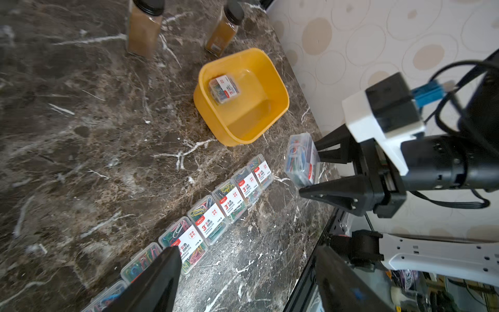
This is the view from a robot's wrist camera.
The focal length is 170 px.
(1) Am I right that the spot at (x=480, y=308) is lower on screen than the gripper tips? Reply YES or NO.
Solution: YES.
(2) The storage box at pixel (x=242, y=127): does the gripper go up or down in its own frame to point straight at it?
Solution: Go down.
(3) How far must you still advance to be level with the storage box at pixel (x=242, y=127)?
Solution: It's 35.1 centimetres.
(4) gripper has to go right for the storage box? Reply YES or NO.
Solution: NO
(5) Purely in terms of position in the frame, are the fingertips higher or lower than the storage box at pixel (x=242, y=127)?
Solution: The fingertips are lower in the frame.
